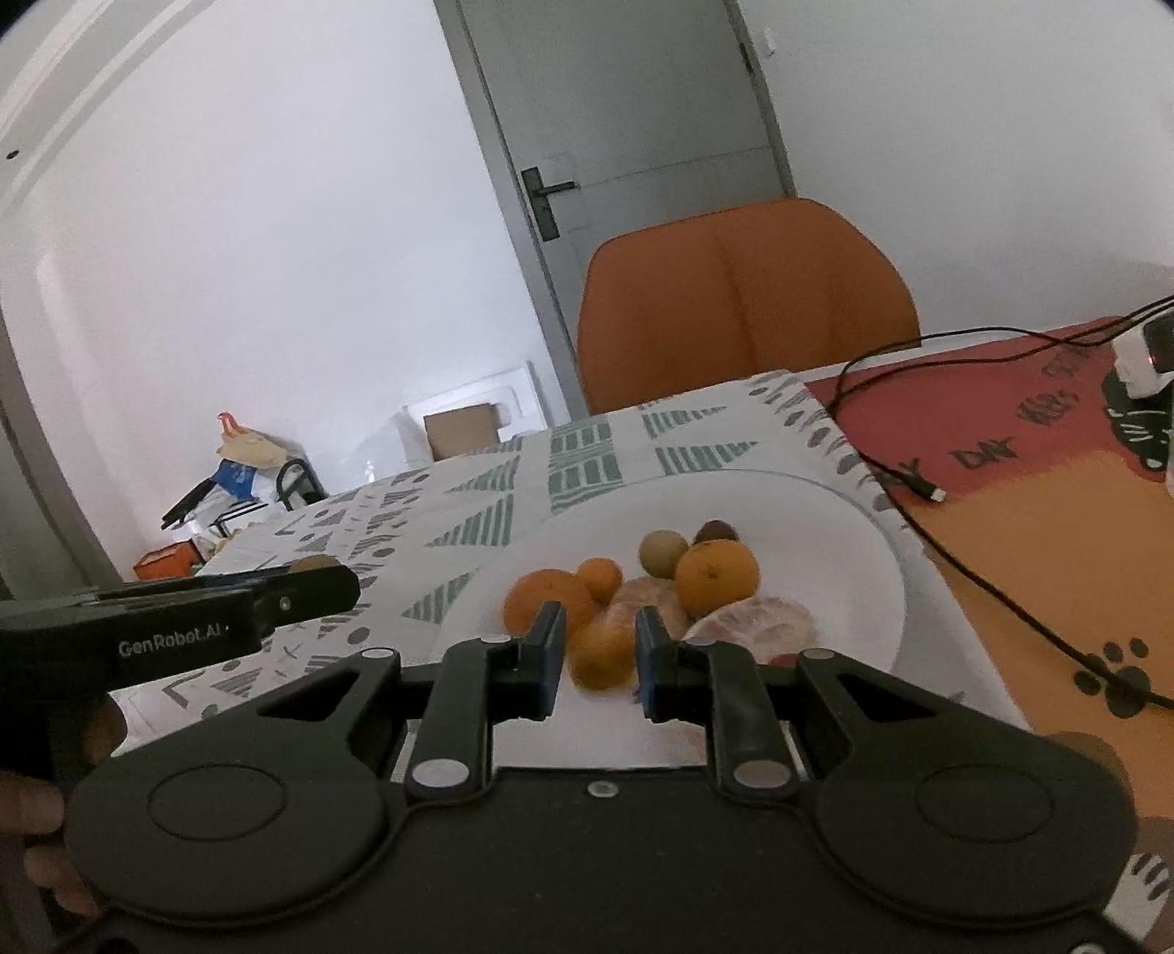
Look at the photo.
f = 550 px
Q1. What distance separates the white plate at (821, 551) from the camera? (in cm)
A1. 23.4 centimeters

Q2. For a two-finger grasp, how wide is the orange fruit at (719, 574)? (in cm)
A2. 3.8 centimeters

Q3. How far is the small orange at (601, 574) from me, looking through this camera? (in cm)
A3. 26.6 centimeters

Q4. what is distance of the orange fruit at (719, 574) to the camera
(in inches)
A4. 9.1 inches

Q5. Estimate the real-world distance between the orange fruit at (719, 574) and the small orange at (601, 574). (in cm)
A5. 6.2 centimeters

